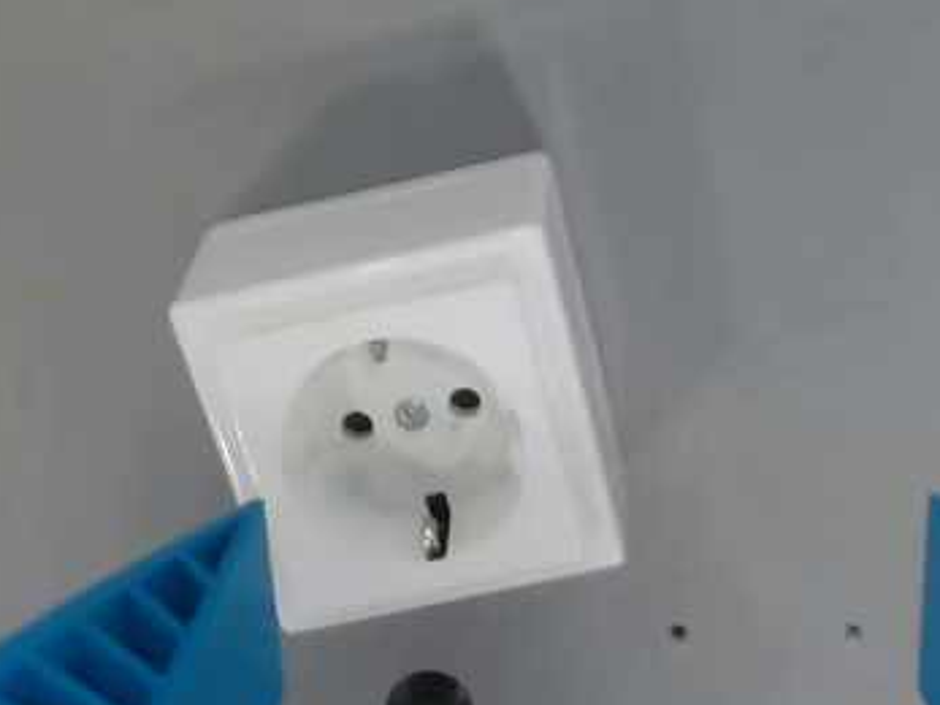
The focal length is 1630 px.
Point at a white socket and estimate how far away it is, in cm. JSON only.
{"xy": [388, 348], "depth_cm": 26.6}
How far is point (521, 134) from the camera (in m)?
0.293
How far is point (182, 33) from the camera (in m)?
0.285
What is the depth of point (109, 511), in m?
0.325
